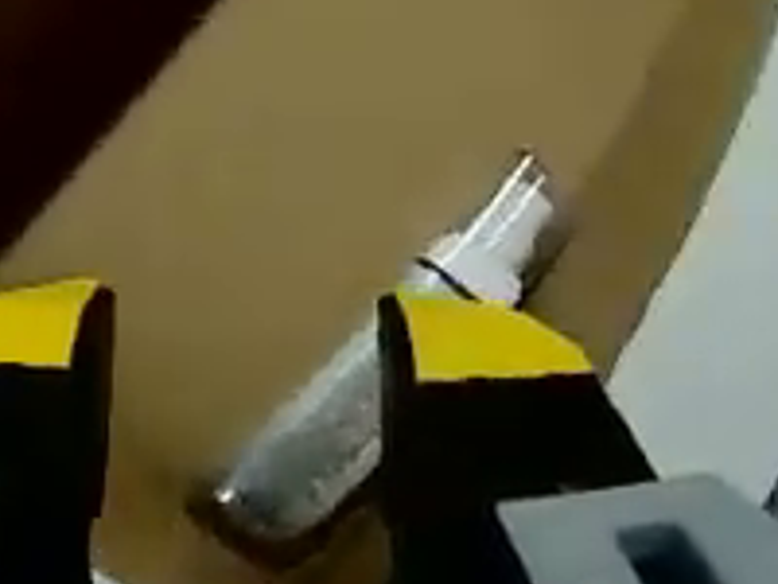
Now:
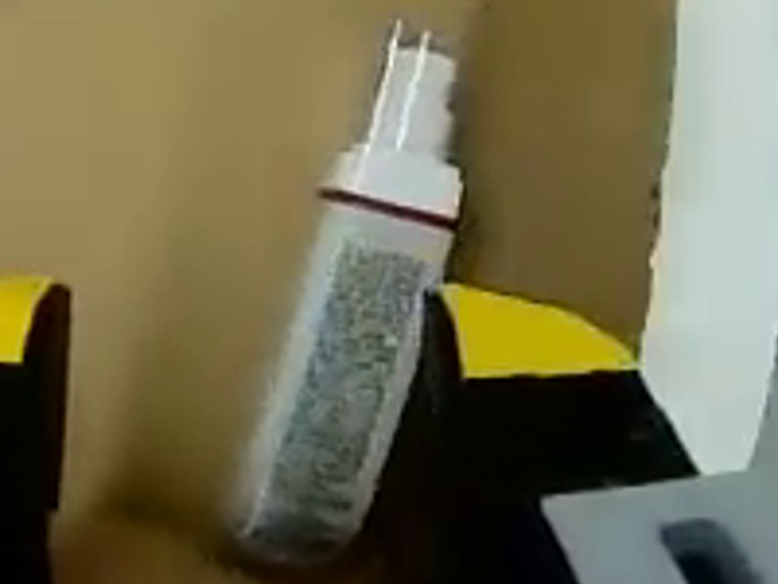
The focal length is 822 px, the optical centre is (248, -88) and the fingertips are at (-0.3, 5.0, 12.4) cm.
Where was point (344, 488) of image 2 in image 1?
[325, 481]
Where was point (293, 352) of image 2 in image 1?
[327, 373]
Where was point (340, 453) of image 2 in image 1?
[331, 454]
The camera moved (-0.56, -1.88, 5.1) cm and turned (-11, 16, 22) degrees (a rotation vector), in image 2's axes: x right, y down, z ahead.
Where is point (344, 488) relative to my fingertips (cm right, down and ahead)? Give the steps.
In image 1: (325, 481)
Lens distortion: large, but it has little effect on this depth
Without the rotation = (325, 481) rotated by (11, -16, -22) degrees = (260, 248)
Parallax in y = 248 − 488 = -240 px
Pixels from centre = 248 − (-88) = 336 px
Depth = (focal length × move down − pixels from centre × move ahead) ÷ parallax = (822 × (-1.88) − 336 × 5.1) ÷ (-240) = (-1545.36 − 1713.6) ÷ (-240) = -3258.96 ÷ (-240) = 13.6 cm
Right of the camera ≈ 1.9 cm
Down from the camera ≈ 11.7 cm
Offset = (right, down, depth) − fingertips = (1.9, 11.7, 13.6) − (-0.3, 5.0, 12.4) = (2.2, 6.7, 1.2) cm
Between the fingers? no
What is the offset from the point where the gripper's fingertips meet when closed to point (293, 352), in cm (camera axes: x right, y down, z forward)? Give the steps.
In image 1: (327, 373)
Lens distortion: large, but it has little effect on this depth
Without the rotation = (327, 373) rotated by (11, -16, -22) degrees = (228, 167)
Parallax in y = 167 − 352 = -185 px
Pixels from centre = 167 − (-88) = 255 px
Depth = (focal length × move down − pixels from centre × move ahead) ÷ parallax = (822 × (-1.88) − 255 × 5.1) ÷ (-185) = (-1545.36 − 1300.5) ÷ (-185) = -2845.86 ÷ (-185) = 15.4 cm
Right of the camera ≈ 0.9 cm
Down from the camera ≈ 9.2 cm
Offset = (right, down, depth) − fingertips = (0.9, 9.2, 15.4) − (-0.3, 5.0, 12.4) = (1.2, 4.2, 3.0) cm
Between the fingers? no
